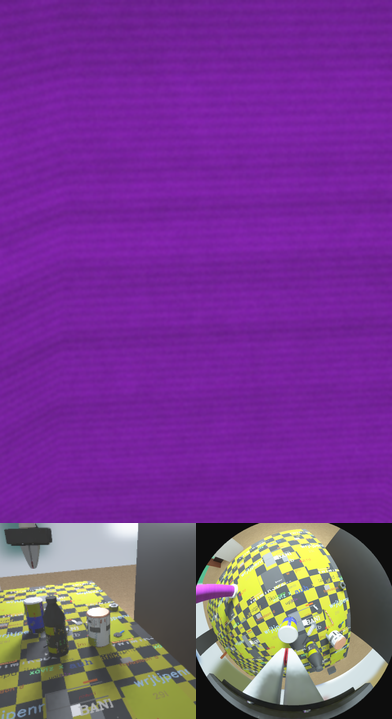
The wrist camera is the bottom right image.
what is distance between the bottle at <314, 655> and the key at <318, 610>
Tell me briefly. -> Around 8.1 in.
Please give distance of the point at <263, 589> from the can at <288, 630>. Tell me briefly. -> My estimate is 9.2 in.
Which is closer to where the photo was taken from, the nut at <343, 585> or the can at <288, 630>? Tell me briefly. -> The can is nearer.
is the bottle at <314, 655> closer than 20 in to the camera -> yes
